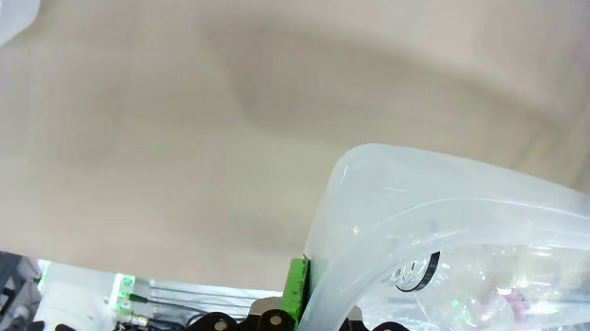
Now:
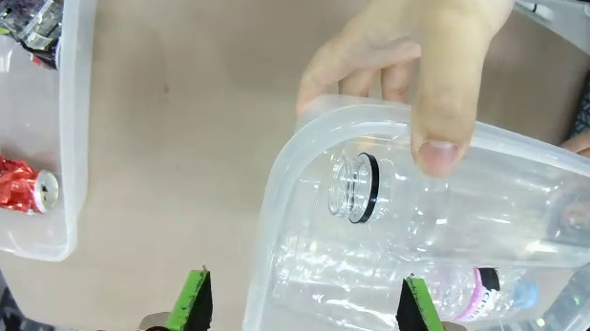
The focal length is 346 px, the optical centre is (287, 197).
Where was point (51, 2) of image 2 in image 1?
out of view
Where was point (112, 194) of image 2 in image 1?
[69, 17]
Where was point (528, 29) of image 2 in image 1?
out of view
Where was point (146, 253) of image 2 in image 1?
[105, 119]
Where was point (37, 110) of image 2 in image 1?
out of view
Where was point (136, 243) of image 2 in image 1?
[91, 102]
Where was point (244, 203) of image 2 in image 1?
[266, 36]
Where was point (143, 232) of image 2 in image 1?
[104, 80]
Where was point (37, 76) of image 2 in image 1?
out of view
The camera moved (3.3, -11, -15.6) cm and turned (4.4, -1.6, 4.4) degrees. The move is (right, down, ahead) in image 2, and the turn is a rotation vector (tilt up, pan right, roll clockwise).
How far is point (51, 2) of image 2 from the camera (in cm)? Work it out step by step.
Match in image 1: out of view, so can't triangulate
Depth by eye ≈ 23.7 cm
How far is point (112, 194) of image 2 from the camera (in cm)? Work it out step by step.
Match in image 1: (69, 17)
Lens distortion: too large to triangulate
Depth by eye ≈ 38.4 cm
